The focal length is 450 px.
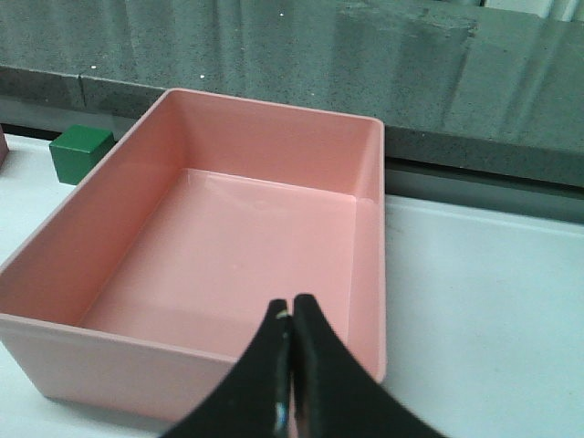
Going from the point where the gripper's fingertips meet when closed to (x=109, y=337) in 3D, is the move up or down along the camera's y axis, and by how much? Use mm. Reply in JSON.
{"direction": "down", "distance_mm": 40}

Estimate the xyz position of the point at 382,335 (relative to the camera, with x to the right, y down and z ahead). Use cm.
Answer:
(5.3, 7.7, 27.4)

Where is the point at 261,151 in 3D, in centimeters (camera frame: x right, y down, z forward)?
(-4.0, -6.8, 52.1)

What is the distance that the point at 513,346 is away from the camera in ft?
1.273

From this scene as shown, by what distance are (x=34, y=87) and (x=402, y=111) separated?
0.443 meters

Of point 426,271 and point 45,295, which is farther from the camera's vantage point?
point 426,271

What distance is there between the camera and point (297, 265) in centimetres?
43.7

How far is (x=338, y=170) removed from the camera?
1.705ft

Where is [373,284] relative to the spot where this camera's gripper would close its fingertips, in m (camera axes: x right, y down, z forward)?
(0.057, 0.023, 0.210)

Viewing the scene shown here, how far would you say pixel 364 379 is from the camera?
0.077 metres

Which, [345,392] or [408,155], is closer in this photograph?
[345,392]

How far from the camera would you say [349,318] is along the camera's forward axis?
15.36 inches

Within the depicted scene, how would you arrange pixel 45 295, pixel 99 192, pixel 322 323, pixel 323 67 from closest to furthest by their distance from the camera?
pixel 322 323 < pixel 45 295 < pixel 99 192 < pixel 323 67

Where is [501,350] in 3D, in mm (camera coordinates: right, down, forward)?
(175, 120, 383)

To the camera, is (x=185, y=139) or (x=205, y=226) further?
(x=185, y=139)

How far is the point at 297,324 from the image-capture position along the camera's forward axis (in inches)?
3.82

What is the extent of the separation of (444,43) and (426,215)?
0.357 meters

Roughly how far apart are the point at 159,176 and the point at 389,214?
0.860 ft

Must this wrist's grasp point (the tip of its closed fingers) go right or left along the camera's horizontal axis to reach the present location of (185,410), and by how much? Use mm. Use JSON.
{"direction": "left", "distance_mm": 73}

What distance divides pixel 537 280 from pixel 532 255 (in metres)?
0.037

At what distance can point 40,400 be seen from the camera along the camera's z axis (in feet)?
1.038

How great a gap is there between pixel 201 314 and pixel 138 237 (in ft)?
0.393

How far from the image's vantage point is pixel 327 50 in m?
0.666

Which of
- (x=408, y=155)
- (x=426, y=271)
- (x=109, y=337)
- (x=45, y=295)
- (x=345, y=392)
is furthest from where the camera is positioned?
(x=408, y=155)

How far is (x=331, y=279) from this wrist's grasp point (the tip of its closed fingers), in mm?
312

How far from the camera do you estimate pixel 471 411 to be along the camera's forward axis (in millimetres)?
338

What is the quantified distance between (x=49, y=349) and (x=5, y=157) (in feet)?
1.211
